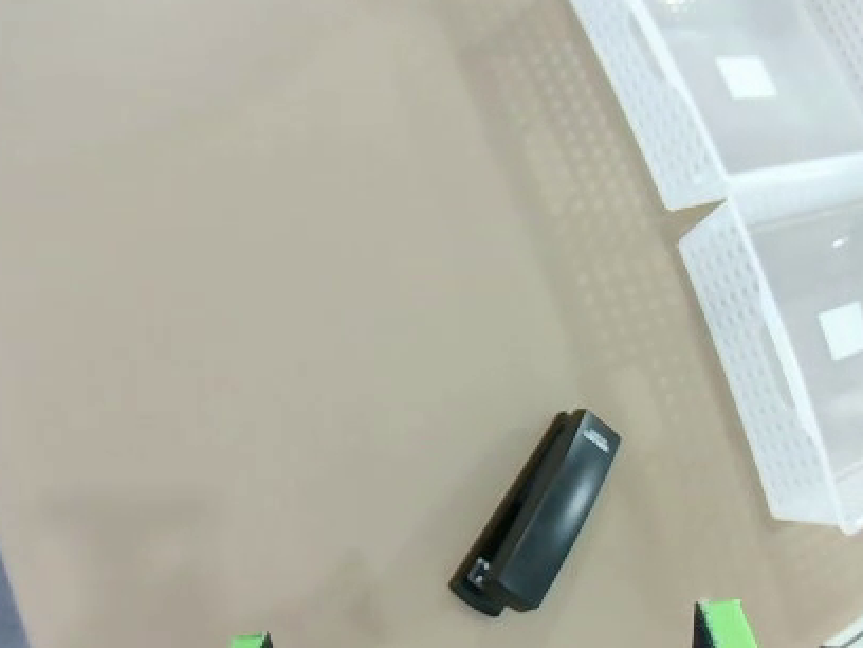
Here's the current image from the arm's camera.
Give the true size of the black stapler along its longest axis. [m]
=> 0.120
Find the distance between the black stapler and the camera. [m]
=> 0.365
